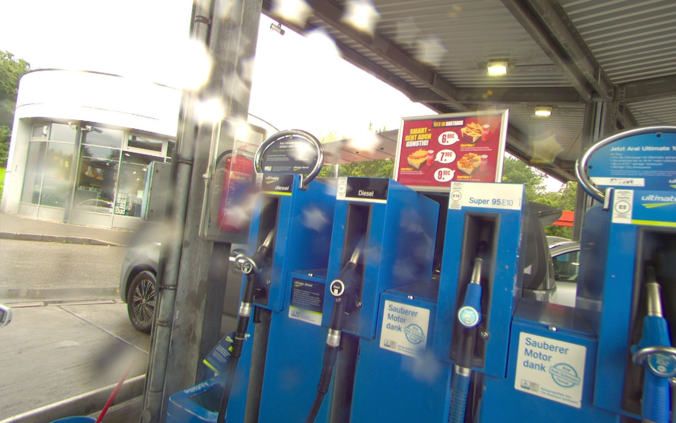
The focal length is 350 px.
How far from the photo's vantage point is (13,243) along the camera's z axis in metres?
8.16

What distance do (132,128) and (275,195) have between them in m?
14.0

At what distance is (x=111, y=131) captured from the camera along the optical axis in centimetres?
1379

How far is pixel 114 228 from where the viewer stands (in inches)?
512

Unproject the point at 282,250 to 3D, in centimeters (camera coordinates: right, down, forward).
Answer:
(-48, 24, 296)

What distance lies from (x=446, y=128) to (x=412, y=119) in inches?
7.4

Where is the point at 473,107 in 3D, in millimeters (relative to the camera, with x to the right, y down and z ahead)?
(450, -368, 1170)

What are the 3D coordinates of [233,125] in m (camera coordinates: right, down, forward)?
(-0.58, -0.50, 1.90)

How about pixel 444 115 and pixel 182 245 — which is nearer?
pixel 444 115

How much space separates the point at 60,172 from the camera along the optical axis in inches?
701

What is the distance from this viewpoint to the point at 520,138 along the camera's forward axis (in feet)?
3.75

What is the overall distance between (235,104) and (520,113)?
1439 mm

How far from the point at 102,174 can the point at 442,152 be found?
2066 centimetres

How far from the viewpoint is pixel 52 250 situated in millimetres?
8064

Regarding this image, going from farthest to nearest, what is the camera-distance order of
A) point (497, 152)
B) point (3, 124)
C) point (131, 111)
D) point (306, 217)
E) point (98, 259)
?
point (3, 124) → point (131, 111) → point (98, 259) → point (306, 217) → point (497, 152)

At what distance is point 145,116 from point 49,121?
13.0ft

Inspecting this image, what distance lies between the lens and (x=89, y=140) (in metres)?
15.8

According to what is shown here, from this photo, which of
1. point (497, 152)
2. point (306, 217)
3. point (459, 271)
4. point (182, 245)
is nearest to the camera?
point (497, 152)

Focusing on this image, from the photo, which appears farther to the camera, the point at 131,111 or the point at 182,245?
the point at 131,111

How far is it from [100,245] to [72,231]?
197 centimetres

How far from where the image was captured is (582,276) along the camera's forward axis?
137 cm

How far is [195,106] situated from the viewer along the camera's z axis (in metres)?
2.02

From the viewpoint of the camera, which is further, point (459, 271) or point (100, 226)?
point (100, 226)
